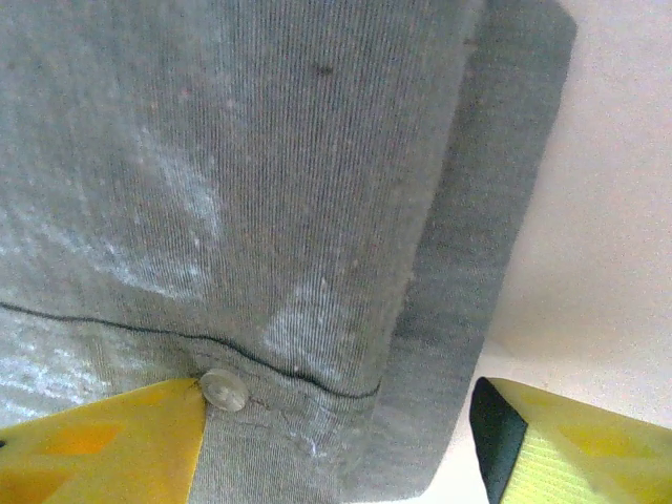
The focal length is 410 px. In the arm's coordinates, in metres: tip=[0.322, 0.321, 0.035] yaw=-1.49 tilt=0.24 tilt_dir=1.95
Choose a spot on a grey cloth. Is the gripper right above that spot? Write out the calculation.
Grey cloth: at (263, 158)
Where the gripper would land: (339, 399)
Gap right in the picture ~ -0.015 m
Gap up in the picture ~ 0.054 m
Picture right, in the arm's axes = (cos(yaw), sin(yaw)) = (cos(-1.49), sin(-1.49)) = (0.081, -0.997)
Picture up, in the arm's axes = (-sin(yaw), cos(yaw)) = (0.997, 0.081)
Move = gap right * picture right + gap up * picture up = -0.015 * (0.081, -0.997) + 0.054 * (0.997, 0.081) = (0.053, 0.019) m
New position = tip + move = (0.322, 0.321) + (0.053, 0.019) = (0.375, 0.340) m
Distance to move = sqrt(0.053**2 + 0.019**2) = 0.056 m
Lined up (within 0.02 m)? 0.056 >= 0.02, so no
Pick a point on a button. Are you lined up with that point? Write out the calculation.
Button: at (223, 389)
Where the gripper would land: (339, 399)
Gap right in the picture ~ -0.026 m
Gap up in the picture ~ 0.002 m
Picture right, in the arm's axes = (cos(yaw), sin(yaw)) = (cos(-1.49), sin(-1.49)) = (0.081, -0.997)
Picture up, in the arm's axes = (-sin(yaw), cos(yaw)) = (0.997, 0.081)
Move = gap right * picture right + gap up * picture up = -0.026 * (0.081, -0.997) + 0.002 * (0.997, 0.081) = (0.000, 0.026) m
New position = tip + move = (0.322, 0.321) + (0.000, 0.026) = (0.322, 0.347) m
Distance to move = sqrt(0.000**2 + 0.026**2) = 0.026 m
Lined up (within 0.02 m)? 0.026 >= 0.02, so no
